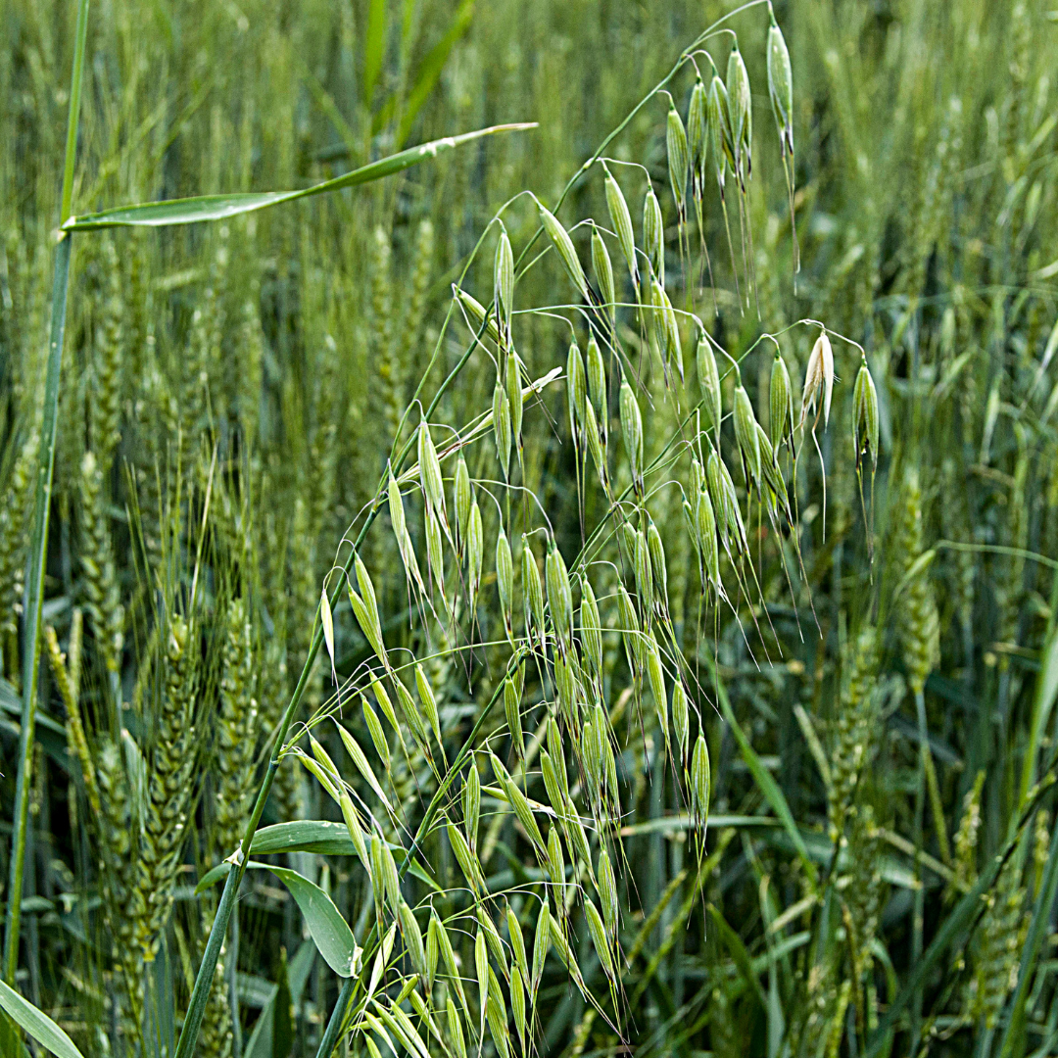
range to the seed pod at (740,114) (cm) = 29.1
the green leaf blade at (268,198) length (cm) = 9.4
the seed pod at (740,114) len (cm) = 2.5
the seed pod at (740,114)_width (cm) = 0.4
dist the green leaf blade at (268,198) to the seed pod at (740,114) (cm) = 8.8
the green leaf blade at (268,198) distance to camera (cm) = 31.1
